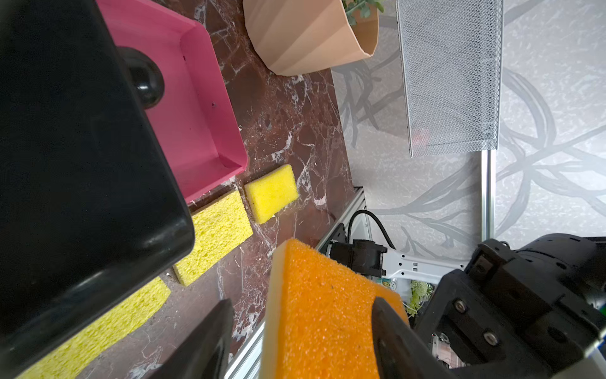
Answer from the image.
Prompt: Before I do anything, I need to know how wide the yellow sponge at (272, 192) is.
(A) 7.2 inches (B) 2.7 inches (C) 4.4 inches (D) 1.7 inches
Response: B

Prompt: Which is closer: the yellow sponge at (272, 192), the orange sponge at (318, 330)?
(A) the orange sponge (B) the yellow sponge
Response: A

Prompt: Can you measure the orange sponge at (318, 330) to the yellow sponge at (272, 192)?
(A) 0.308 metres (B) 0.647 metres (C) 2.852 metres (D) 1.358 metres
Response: A

